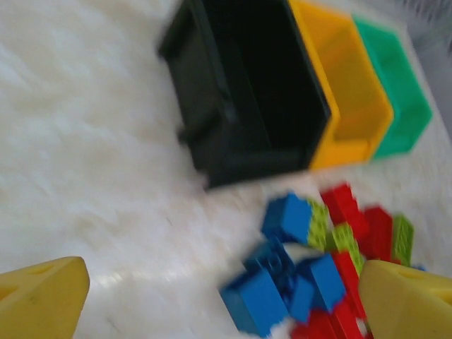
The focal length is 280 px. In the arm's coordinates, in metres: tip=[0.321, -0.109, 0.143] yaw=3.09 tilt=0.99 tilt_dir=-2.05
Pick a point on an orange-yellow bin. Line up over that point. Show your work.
Orange-yellow bin: at (361, 118)
Going straight down, the gripper lands at: (125, 282)
Error right in the picture ≈ 0.246 m
Error up in the picture ≈ 0.194 m
Picture right, in the arm's axes = (cos(yaw), sin(yaw)) = (cos(3.09), sin(3.09)) = (-0.999, 0.052)
Picture up, in the arm's axes = (-sin(yaw), cos(yaw)) = (-0.052, -0.999)
Move = error right × picture right + error up × picture up = 0.246 × (-0.999, 0.052) + 0.194 × (-0.052, -0.999) = (-0.256, -0.181) m
New position = tip + move = (0.321, -0.109) + (-0.256, -0.181) = (0.065, -0.290) m
Distance to move = √((-0.256)² + (-0.181)²) = 0.314 m
Lined up already (within 0.02 m)? 0.314 ≥ 0.02, so no
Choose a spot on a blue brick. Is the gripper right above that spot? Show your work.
Blue brick: at (251, 298)
Going straight down, the gripper lands at: (125, 282)
Error right in the picture ≈ 0.086 m
Error up in the picture ≈ -0.010 m
Picture right, in the arm's axes = (cos(yaw), sin(yaw)) = (cos(3.09), sin(3.09)) = (-0.999, 0.052)
Picture up, in the arm's axes = (-sin(yaw), cos(yaw)) = (-0.052, -0.999)
Move = error right × picture right + error up × picture up = 0.086 × (-0.999, 0.052) + (-0.010) × (-0.052, -0.999) = (-0.085, 0.014) m
New position = tip + move = (0.321, -0.109) + (-0.085, 0.014) = (0.236, -0.095) m
Distance to move = √((-0.085)² + 0.014²) = 0.086 m
Lined up (within 0.02 m)? 0.086 ≥ 0.02, so no
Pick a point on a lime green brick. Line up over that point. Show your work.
Lime green brick: at (402, 227)
Going straight down, the gripper lands at: (125, 282)
Error right in the picture ≈ 0.334 m
Error up in the picture ≈ 0.072 m
Picture right, in the arm's axes = (cos(yaw), sin(yaw)) = (cos(3.09), sin(3.09)) = (-0.999, 0.052)
Picture up, in the arm's axes = (-sin(yaw), cos(yaw)) = (-0.052, -0.999)
Move = error right × picture right + error up × picture up = 0.334 × (-0.999, 0.052) + 0.072 × (-0.052, -0.999) = (-0.337, -0.055) m
New position = tip + move = (0.321, -0.109) + (-0.337, -0.055) = (-0.016, -0.164) m
Distance to move = √((-0.337)² + (-0.055)²) = 0.341 m
Lined up already (within 0.02 m)? 0.341 ≥ 0.02, so no
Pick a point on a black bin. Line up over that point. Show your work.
Black bin: at (255, 109)
Going straight down, the gripper lands at: (125, 282)
Error right in the picture ≈ 0.116 m
Error up in the picture ≈ 0.185 m
Picture right, in the arm's axes = (cos(yaw), sin(yaw)) = (cos(3.09), sin(3.09)) = (-0.999, 0.052)
Picture up, in the arm's axes = (-sin(yaw), cos(yaw)) = (-0.052, -0.999)
Move = error right × picture right + error up × picture up = 0.116 × (-0.999, 0.052) + 0.185 × (-0.052, -0.999) = (-0.126, -0.179) m
New position = tip + move = (0.321, -0.109) + (-0.126, -0.179) = (0.195, -0.288) m
Distance to move = √((-0.126)² + (-0.179)²) = 0.219 m
Lined up already (within 0.02 m)? 0.219 ≥ 0.02, so no
